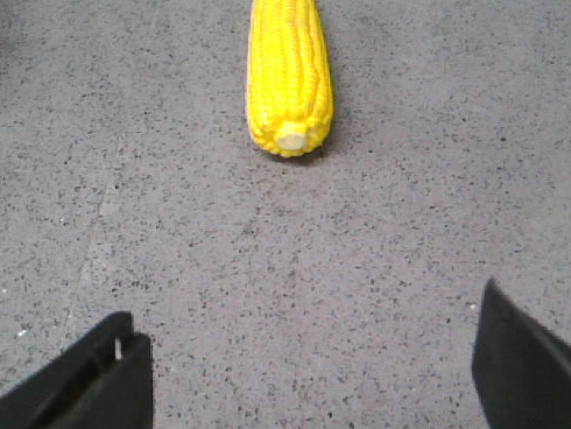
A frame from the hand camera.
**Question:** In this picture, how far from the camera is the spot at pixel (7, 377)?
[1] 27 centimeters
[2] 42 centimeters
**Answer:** 1

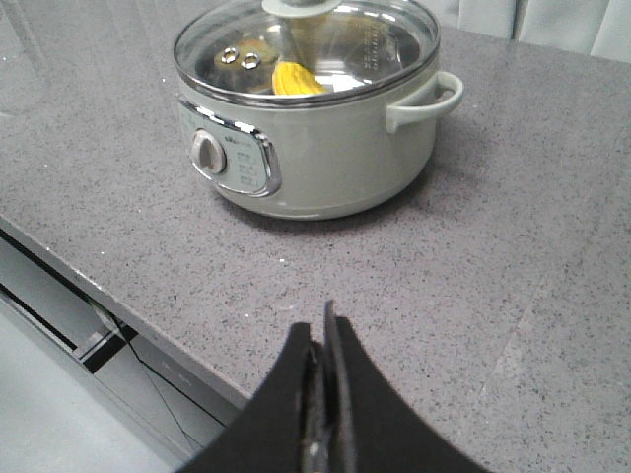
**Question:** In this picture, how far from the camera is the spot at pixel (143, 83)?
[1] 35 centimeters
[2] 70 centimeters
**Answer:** 2

